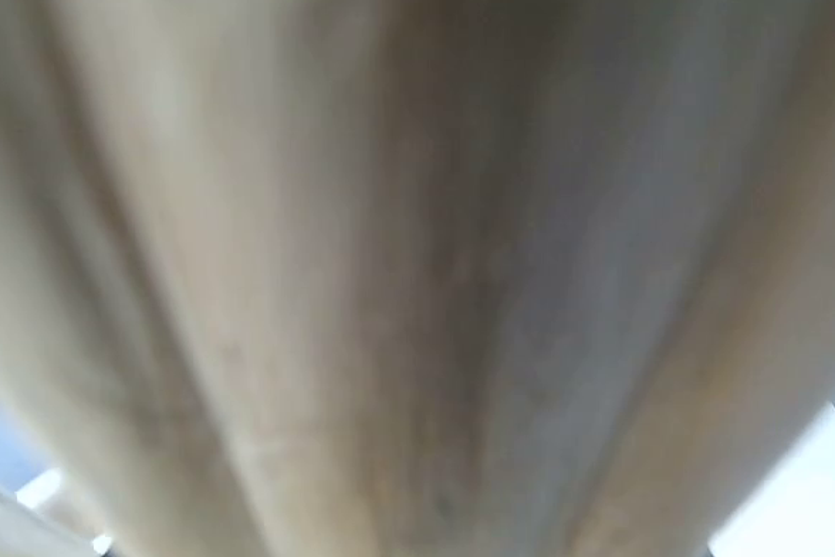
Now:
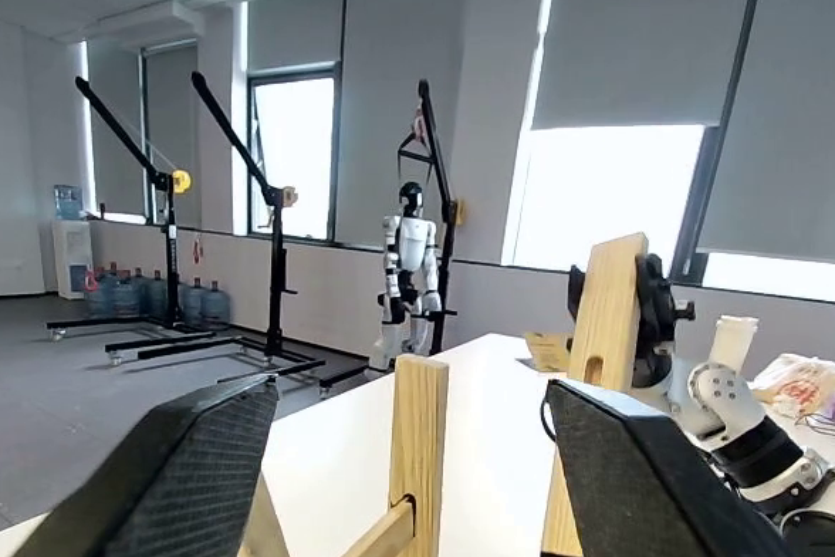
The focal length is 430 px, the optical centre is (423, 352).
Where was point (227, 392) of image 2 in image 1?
moved
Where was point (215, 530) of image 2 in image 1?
on the gripper
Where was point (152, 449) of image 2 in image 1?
on the gripper
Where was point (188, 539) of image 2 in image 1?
on the gripper
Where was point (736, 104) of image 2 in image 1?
out of view
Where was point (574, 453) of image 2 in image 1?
on the gripper
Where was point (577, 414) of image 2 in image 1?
on the gripper
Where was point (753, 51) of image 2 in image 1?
out of view
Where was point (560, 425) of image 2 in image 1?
on the gripper
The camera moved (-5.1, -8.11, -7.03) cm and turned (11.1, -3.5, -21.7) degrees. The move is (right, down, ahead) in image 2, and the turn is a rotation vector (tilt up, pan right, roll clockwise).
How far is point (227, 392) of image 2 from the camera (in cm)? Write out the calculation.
Match in image 1: it moved, so can't triangulate
Estimated depth: about 7.9 cm
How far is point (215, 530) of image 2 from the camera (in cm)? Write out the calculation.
Match in image 1: it moves with the camera, so can't triangulate
Estimated depth: about 7.2 cm
